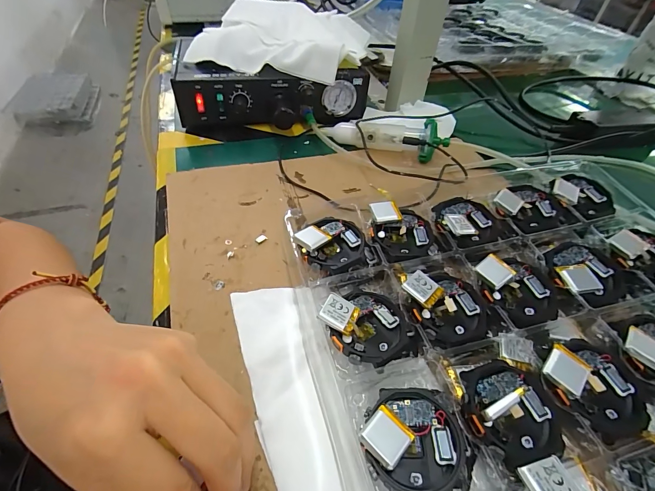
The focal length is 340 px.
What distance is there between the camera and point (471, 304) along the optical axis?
0.24 metres

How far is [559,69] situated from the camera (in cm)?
66.7

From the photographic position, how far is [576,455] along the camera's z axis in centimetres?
18.1

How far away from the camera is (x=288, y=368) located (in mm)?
226

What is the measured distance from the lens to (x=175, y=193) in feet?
1.12

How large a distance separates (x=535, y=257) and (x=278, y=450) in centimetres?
23.6

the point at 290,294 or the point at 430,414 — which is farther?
the point at 290,294

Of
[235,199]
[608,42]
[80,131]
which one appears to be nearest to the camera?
[235,199]

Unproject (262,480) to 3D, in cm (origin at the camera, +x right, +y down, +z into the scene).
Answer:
(-3.6, 12.9, 18.6)

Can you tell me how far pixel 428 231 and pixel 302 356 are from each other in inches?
5.56

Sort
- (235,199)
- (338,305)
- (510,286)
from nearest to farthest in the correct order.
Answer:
(338,305) → (510,286) → (235,199)

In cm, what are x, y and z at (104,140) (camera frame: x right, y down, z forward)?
(-121.5, -56.8, 186.2)

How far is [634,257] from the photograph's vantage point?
0.26 metres

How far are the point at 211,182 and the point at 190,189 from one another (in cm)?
2.1

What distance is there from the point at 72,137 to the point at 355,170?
2069 millimetres

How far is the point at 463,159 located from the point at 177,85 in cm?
34.2

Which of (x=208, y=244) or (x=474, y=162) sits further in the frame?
(x=474, y=162)

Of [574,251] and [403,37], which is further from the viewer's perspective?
[403,37]

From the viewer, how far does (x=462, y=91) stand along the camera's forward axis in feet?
2.10

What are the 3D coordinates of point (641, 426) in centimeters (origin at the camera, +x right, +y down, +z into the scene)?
(17.3, 10.0, 18.9)

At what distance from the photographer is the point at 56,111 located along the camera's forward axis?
6.069 ft

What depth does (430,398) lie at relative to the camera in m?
0.19

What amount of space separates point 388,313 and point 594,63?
78.3 centimetres
